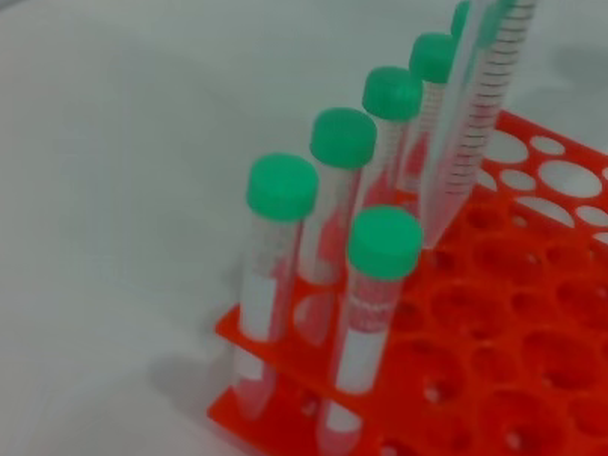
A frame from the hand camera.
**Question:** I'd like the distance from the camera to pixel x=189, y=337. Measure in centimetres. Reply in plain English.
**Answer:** Looks like 36.4 centimetres.

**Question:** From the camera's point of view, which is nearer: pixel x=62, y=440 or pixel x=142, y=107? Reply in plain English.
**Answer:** Pixel x=62, y=440, it seems.

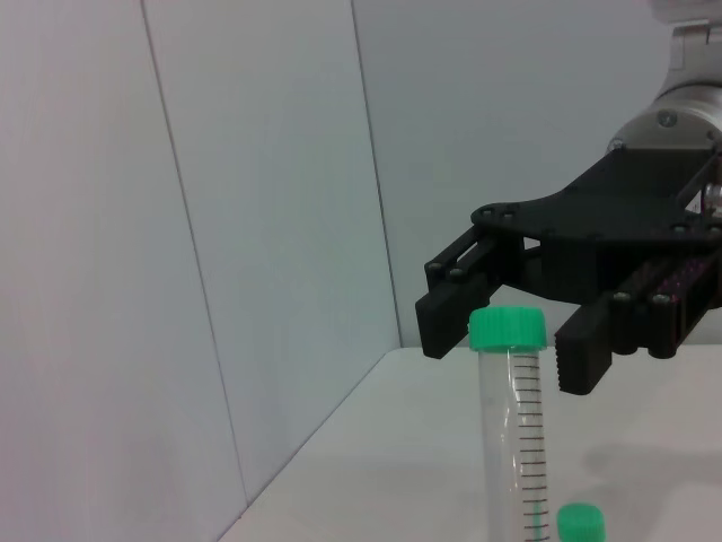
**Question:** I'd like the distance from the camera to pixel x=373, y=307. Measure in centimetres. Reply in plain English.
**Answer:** Looks like 84.6 centimetres.

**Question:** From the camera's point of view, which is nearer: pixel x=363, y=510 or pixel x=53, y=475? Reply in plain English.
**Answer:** Pixel x=53, y=475, it seems.

